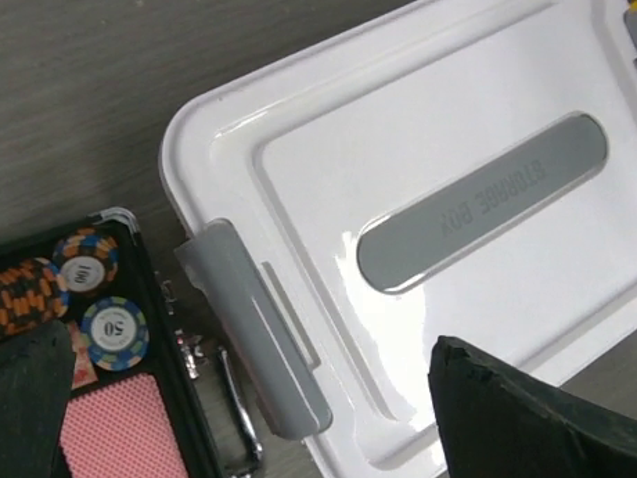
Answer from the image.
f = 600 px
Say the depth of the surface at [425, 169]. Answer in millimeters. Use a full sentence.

The distance between the lens and the surface at [425, 169] is 309 millimeters.

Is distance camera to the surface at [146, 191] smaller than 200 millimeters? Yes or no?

no

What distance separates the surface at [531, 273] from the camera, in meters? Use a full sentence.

The depth of the surface at [531, 273] is 0.324 meters.

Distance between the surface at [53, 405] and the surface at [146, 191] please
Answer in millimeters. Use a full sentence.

The surface at [53, 405] and the surface at [146, 191] sit about 297 millimeters from each other.

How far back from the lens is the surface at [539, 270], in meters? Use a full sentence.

From where the picture was taken, the surface at [539, 270] is about 0.327 meters away.

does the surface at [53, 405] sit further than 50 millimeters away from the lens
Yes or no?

yes

